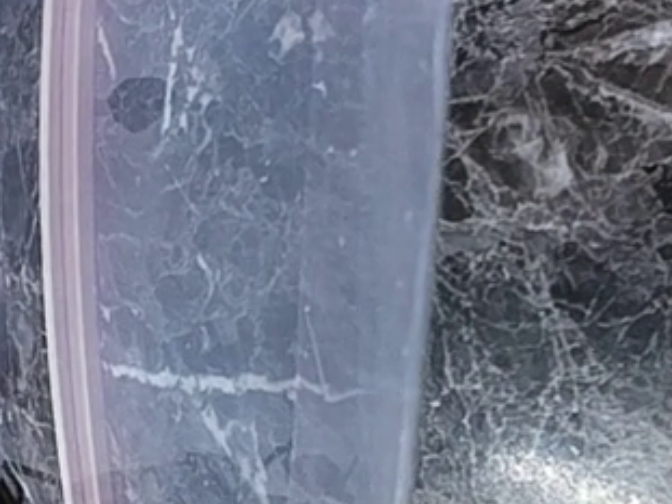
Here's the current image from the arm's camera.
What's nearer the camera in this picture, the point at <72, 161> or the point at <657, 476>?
point at <657, 476>
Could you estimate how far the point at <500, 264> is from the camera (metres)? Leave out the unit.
0.147
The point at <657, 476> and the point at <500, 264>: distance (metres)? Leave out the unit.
0.053
